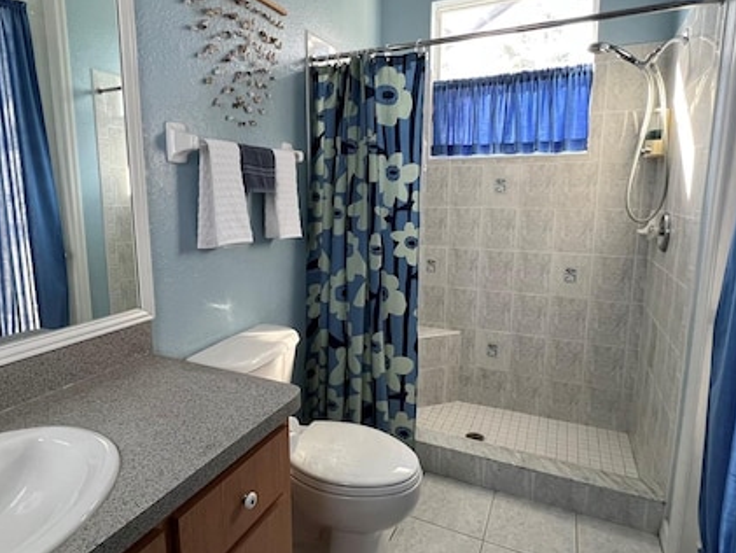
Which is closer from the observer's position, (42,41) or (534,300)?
(42,41)

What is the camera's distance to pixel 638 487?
1.81 m

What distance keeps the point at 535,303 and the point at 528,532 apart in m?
1.17

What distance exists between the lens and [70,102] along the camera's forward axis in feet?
3.30

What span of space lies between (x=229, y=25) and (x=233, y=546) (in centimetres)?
151

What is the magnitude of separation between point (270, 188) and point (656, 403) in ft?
5.83

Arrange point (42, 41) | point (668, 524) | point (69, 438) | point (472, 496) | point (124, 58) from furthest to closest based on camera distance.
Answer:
point (472, 496), point (668, 524), point (124, 58), point (42, 41), point (69, 438)

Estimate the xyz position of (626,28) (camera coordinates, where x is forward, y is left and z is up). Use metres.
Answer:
(2.20, -1.28, 1.24)

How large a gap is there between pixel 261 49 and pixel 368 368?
139 centimetres

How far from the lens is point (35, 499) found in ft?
2.27

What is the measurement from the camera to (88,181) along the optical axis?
41.7 inches

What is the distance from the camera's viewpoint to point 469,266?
2616mm

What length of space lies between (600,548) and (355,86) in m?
2.01

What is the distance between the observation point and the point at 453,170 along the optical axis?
2569mm

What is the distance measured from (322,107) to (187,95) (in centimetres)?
69

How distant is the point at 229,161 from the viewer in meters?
1.41

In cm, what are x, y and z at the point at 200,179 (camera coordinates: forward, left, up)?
(137, 55, 32)

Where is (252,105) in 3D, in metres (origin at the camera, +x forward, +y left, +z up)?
(1.58, 0.44, 0.64)

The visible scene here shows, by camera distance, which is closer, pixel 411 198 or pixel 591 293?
pixel 411 198

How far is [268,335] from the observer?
159 cm

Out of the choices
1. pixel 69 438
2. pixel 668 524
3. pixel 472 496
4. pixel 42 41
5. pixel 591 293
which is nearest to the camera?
pixel 69 438

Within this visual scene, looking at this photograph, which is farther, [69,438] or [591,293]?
[591,293]

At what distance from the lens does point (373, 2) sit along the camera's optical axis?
2.47m
